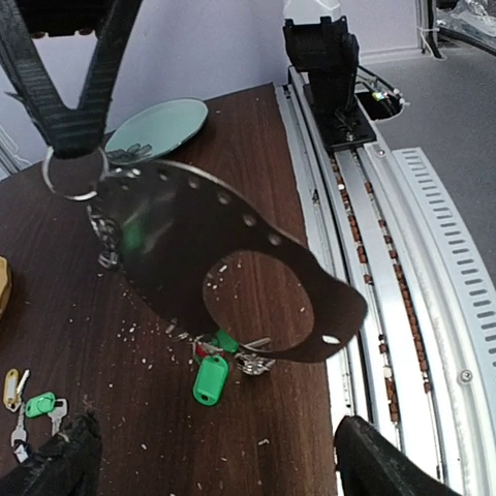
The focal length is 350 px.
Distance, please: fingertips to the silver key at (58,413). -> Around 11.1 in
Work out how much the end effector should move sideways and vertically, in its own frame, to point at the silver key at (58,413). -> 6.3 in to the left, 7.2 in down
